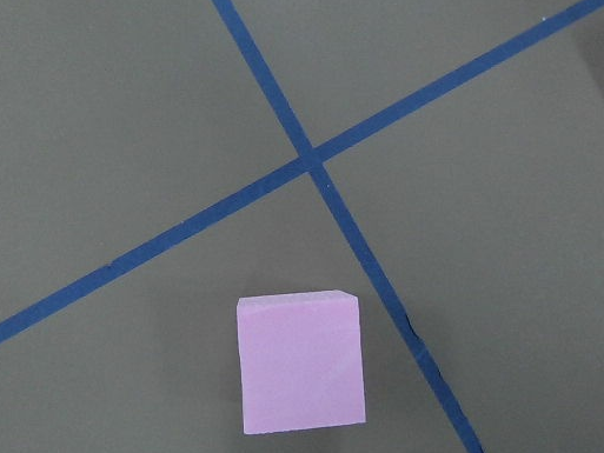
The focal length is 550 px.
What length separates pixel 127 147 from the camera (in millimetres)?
322

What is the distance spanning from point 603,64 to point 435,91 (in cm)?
11.4

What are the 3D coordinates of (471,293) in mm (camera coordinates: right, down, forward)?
(105, 42, 337)

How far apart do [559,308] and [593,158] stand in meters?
0.099

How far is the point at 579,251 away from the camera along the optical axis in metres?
0.343

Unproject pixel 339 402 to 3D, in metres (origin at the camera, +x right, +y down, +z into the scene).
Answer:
(0.017, 0.081, 0.247)

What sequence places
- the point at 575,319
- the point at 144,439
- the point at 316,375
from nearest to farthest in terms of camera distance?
1. the point at 316,375
2. the point at 144,439
3. the point at 575,319

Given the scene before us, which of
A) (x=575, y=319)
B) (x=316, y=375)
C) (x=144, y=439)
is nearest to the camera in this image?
(x=316, y=375)

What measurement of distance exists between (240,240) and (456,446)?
0.601ft

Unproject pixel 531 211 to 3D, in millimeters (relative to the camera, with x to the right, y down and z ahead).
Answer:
(144, -10, 342)

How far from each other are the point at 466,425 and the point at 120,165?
0.857ft

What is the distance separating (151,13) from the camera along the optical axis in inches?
12.88

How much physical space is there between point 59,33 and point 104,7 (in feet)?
0.098

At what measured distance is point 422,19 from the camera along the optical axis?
342mm

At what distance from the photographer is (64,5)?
12.71 inches

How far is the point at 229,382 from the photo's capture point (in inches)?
12.67

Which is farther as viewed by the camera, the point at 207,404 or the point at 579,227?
the point at 579,227

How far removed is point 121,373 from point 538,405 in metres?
0.255

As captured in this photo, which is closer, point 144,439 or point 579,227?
point 144,439

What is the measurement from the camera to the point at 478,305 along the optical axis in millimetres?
337

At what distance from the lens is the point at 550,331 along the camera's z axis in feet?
1.113

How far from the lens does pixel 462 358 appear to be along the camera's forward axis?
1.097 feet
